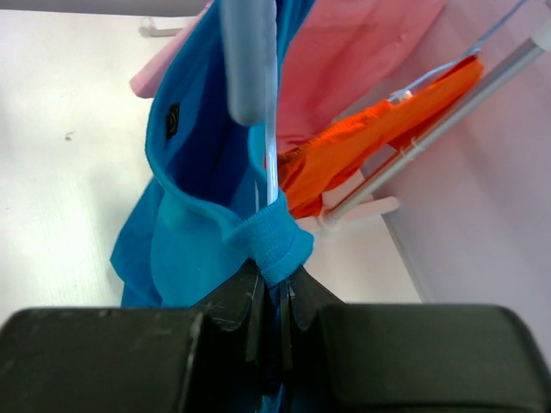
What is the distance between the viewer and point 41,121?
1.828 feet

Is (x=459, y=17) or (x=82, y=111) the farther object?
(x=82, y=111)

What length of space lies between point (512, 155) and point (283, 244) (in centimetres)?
56.5

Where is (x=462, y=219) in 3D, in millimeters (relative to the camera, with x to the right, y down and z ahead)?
(350, 27, 619)

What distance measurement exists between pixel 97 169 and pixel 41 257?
162mm

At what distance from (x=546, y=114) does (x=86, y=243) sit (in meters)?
0.696

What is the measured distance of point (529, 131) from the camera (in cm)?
49.7

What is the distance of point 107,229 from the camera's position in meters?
0.528

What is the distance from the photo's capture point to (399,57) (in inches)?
23.57

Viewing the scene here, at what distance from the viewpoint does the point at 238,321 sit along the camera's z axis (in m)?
0.069

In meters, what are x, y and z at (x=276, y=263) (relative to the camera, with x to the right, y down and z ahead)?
(0.001, 0.018, 0.106)

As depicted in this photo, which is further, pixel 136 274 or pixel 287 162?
pixel 136 274

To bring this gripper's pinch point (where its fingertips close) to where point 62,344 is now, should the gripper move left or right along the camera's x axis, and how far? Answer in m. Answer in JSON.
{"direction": "left", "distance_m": 0.020}

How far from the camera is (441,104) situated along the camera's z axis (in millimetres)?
478

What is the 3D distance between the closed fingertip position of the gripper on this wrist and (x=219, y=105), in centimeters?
9.2

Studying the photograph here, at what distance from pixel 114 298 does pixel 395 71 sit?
2.105 feet

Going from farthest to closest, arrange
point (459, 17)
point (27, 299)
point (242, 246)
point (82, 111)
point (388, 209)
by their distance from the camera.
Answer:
point (388, 209) > point (82, 111) > point (459, 17) > point (27, 299) > point (242, 246)

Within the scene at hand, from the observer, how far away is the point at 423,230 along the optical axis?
70.1 cm

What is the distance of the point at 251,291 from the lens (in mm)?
93

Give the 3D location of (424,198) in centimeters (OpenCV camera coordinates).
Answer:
(30.7, -1.4, 68.5)

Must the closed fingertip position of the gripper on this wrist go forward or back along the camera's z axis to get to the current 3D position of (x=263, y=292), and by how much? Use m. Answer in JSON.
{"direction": "back", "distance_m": 0.052}

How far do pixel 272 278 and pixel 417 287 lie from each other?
0.688 m

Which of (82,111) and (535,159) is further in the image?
(82,111)

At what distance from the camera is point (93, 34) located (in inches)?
26.00

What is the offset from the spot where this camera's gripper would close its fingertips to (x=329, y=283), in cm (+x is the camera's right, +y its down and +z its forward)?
(10.6, 12.6, 48.4)

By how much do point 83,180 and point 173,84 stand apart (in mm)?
456

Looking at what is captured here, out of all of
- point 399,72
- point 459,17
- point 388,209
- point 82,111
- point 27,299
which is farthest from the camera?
point 388,209
